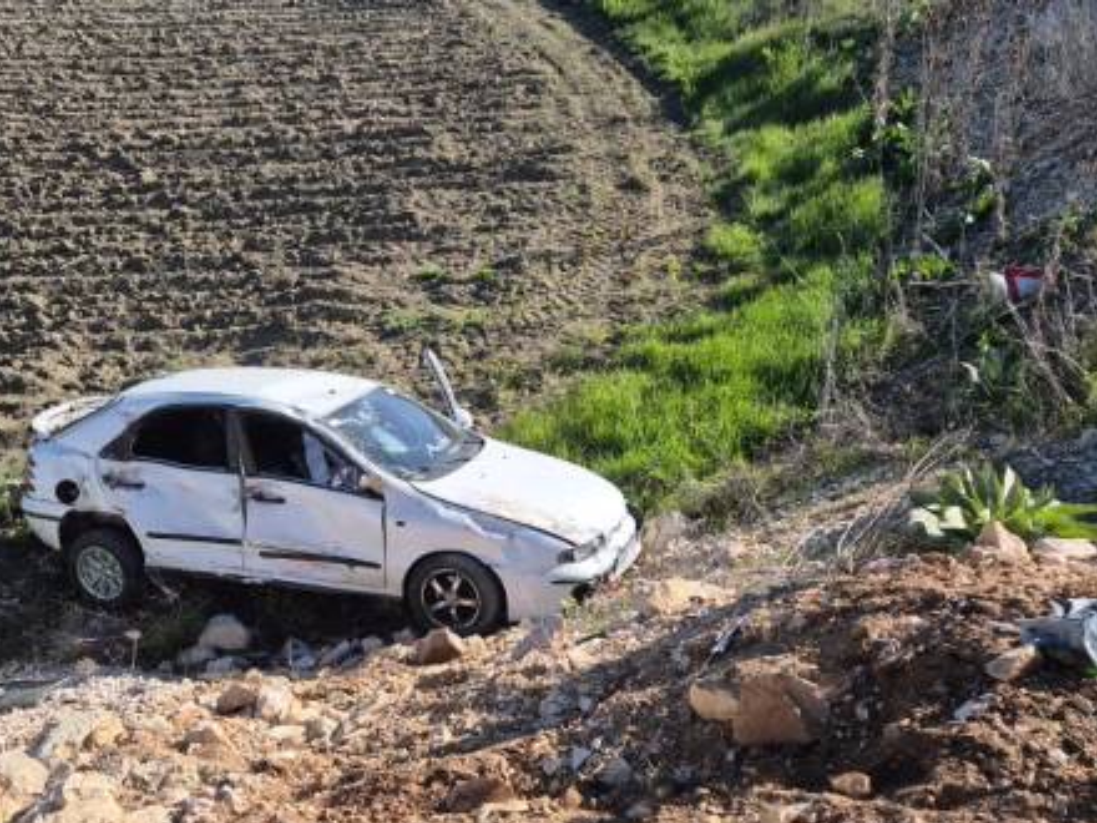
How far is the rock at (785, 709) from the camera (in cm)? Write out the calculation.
Opposite edges: (734, 714), (828, 714)
Physical size ≈ 34.0 cm
Size in the image = 828 - 734 = 94 px
Focal length ≈ 1790 px
Distance = focal length * physical size / size in the image = 1790 * 34.0 / 94 = 647.4 cm
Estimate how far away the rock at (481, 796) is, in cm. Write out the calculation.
Opposite edges: (445, 801), (513, 786)
Physical size ≈ 25.8 cm
Size in the image = sqrt((513 - 445)^2 + (801 - 786)^2) = 70 px
Distance = focal length * physical size / size in the image = 1790 * 25.8 / 70 = 659.7 cm
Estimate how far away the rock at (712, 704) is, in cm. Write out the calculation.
Opposite edges: (687, 701), (739, 701)
Physical size ≈ 19.3 cm
Size in the image = 739 - 687 = 52 px
Distance = focal length * physical size / size in the image = 1790 * 19.3 / 52 = 664.4 cm
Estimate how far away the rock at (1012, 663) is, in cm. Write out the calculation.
Opposite edges: (989, 678), (1036, 648)
Physical size ≈ 19.6 cm
Size in the image = sqrt((1036 - 989)^2 + (678 - 648)^2) = 56 px
Distance = focal length * physical size / size in the image = 1790 * 19.6 / 56 = 626.5 cm
